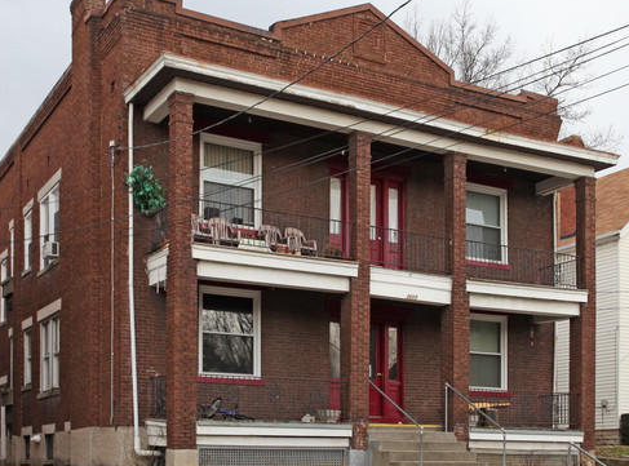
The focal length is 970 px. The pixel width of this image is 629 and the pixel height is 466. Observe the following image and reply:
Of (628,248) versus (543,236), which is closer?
(543,236)

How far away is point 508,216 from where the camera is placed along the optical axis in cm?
2314

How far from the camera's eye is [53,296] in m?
22.1

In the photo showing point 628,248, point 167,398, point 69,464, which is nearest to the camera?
point 167,398

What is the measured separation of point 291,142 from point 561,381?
666 inches

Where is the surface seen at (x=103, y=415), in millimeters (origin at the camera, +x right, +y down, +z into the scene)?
(-3949, 3416, 18081)

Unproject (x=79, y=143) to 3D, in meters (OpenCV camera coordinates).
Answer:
(-4.93, -1.87, 20.18)

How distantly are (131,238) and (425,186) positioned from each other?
7.22 m

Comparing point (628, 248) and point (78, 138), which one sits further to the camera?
point (628, 248)

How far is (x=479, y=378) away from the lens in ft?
73.4

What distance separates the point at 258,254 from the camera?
1744 centimetres

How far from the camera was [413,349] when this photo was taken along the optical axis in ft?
70.2

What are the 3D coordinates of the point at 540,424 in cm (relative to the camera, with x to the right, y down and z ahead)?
(522, 442, 2247)

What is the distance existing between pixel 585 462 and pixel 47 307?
12.5 metres

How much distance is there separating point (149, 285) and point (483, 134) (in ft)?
25.3

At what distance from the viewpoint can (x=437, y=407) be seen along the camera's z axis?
2135cm

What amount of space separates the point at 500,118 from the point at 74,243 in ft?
33.0

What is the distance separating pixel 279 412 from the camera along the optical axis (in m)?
18.9

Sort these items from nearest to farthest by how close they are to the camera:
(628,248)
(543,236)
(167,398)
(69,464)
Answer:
(167,398) → (69,464) → (543,236) → (628,248)

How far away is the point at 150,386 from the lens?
17.7 meters

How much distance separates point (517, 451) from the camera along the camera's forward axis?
20.1m

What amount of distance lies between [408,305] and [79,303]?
706 centimetres
